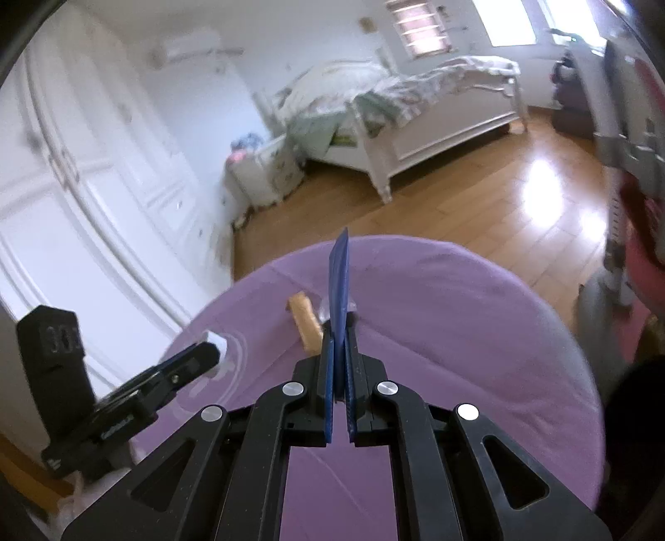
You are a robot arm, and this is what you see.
From the lens, pixel (418, 222) is about 1.36 m away.
The estimated depth of pixel (316, 73) from the camera is 2.64 m.
Pixel (384, 111) is at a depth of 1.29 m.
